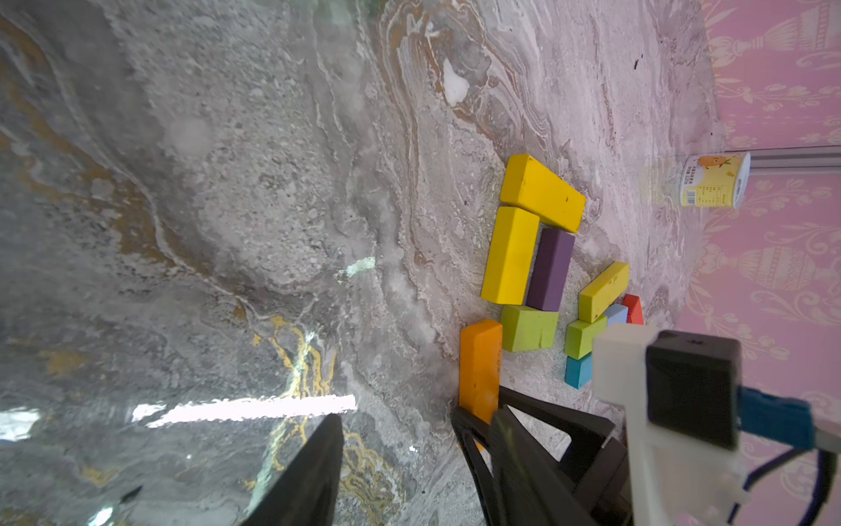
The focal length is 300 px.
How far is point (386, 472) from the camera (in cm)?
17.7
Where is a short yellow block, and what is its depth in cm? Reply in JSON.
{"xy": [609, 286], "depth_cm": 31.0}
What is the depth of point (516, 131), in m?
0.200
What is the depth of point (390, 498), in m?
0.184
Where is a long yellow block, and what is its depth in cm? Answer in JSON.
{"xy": [535, 190], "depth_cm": 19.9}
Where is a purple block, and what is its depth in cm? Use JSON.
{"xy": [553, 258], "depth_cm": 23.1}
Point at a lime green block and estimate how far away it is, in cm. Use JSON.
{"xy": [530, 325], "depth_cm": 22.5}
